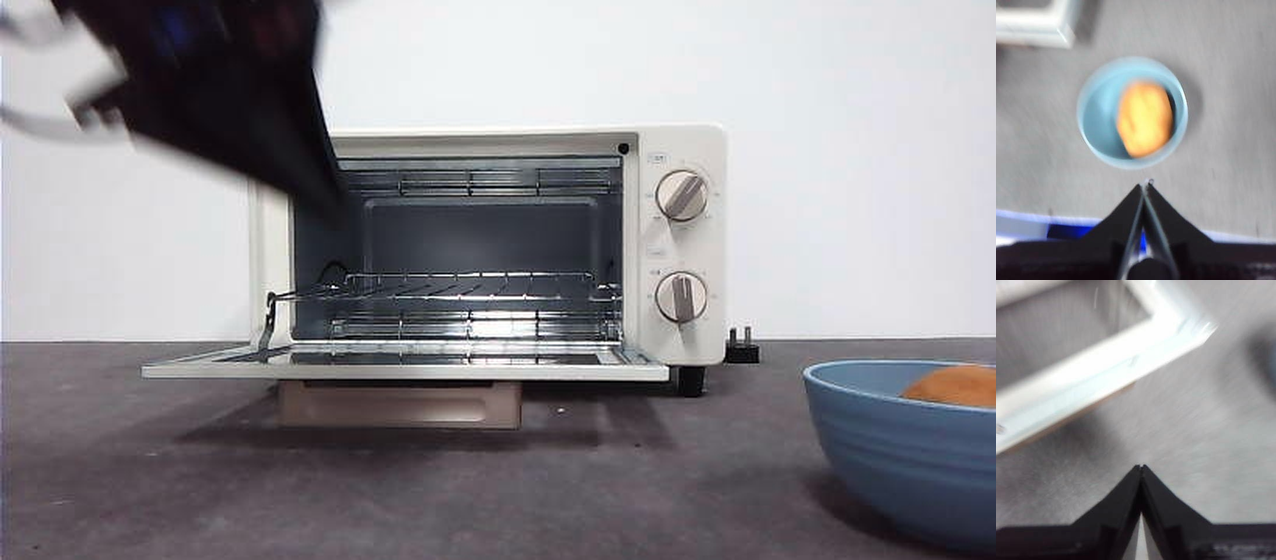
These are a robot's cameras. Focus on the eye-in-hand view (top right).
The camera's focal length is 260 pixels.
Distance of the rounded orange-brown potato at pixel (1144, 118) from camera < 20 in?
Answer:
Yep.
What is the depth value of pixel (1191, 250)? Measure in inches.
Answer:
Depth: 2.2 in.
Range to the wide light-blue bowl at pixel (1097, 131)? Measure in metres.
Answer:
Depth: 0.314 m.
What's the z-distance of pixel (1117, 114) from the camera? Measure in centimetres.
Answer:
I'd say 34.5 cm.
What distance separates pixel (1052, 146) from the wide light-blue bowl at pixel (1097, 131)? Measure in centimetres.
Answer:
Close to 8.3 cm.
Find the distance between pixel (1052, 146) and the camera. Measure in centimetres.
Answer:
36.0 cm or so.
